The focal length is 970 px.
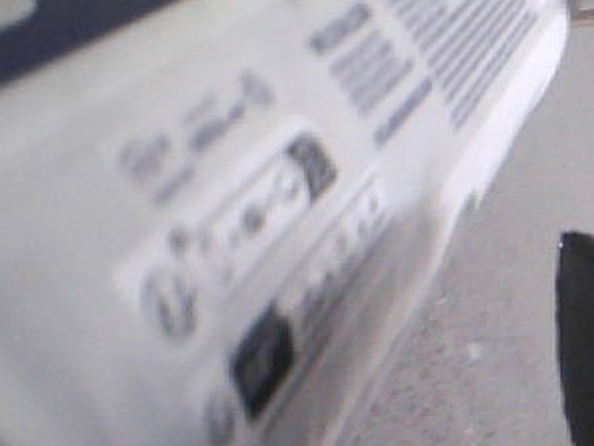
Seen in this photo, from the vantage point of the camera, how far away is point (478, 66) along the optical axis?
0.175 metres

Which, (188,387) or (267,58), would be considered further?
(267,58)

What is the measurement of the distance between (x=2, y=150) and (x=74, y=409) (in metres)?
0.027

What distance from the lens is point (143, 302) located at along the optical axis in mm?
97

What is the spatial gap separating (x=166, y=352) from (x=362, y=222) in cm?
4.2

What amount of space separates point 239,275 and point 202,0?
0.042m

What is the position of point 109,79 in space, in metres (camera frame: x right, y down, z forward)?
(-0.021, -0.016, 0.108)

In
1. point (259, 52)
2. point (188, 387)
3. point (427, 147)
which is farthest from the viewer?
point (427, 147)

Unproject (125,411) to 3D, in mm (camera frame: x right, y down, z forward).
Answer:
(-17, 19, 102)

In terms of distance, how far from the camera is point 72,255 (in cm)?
10.1

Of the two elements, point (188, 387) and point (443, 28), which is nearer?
point (188, 387)

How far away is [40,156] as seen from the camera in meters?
0.097

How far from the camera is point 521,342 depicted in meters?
0.411

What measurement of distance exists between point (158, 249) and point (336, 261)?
32mm

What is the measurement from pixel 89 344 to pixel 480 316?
0.285 meters

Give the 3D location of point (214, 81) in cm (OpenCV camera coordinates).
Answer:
(-1.0, -1.7, 11.7)

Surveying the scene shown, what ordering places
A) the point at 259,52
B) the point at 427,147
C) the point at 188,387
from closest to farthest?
the point at 188,387
the point at 259,52
the point at 427,147

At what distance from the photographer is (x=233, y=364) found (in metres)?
0.103

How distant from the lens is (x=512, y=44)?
0.629 feet

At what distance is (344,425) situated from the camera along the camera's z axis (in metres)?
0.127

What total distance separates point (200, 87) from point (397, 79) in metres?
0.044

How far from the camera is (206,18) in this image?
0.125m
